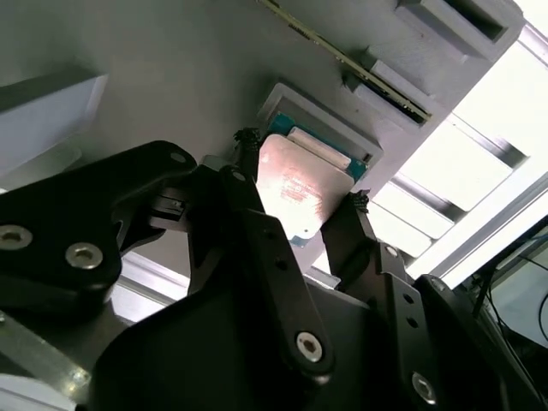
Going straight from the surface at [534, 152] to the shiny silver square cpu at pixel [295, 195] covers 126mm.
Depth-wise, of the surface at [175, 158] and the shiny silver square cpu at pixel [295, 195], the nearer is the surface at [175, 158].
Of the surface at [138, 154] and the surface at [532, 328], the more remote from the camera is the surface at [532, 328].
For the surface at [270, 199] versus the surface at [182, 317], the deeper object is the surface at [270, 199].
